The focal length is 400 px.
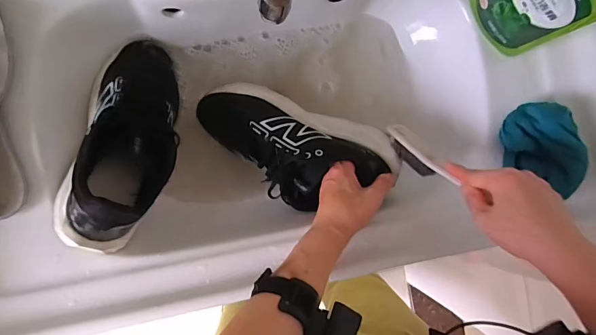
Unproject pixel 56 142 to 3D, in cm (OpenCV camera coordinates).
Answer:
(-28.1, -2.9, 46.8)

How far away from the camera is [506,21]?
0.47 metres

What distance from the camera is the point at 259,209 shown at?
55.4 centimetres

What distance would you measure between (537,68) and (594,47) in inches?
2.56

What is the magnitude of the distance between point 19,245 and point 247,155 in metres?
0.28

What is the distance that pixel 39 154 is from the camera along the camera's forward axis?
1.484ft

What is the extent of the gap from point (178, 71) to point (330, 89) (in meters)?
0.21

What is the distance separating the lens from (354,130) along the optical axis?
520mm

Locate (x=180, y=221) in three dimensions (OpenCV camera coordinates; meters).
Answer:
(-0.159, 0.073, 0.544)

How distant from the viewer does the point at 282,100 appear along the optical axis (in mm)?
535

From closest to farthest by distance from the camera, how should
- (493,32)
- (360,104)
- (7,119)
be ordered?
(7,119) < (493,32) < (360,104)

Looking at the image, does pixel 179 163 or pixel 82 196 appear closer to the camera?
pixel 82 196

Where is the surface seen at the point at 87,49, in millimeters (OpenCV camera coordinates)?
(-255, -144, 489)

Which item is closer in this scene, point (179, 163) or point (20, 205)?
point (20, 205)

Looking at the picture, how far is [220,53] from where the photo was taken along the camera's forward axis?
55.5cm

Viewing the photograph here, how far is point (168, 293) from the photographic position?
1.475 feet

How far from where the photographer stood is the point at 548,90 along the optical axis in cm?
53.4

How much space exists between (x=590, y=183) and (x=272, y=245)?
0.42 m

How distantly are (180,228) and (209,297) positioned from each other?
0.13m

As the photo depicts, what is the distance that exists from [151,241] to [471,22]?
508 millimetres

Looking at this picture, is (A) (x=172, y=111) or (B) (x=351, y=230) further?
(A) (x=172, y=111)

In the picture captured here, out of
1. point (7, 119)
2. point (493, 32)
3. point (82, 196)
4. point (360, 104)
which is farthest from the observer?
point (360, 104)

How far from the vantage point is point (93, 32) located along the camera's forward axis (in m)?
0.49
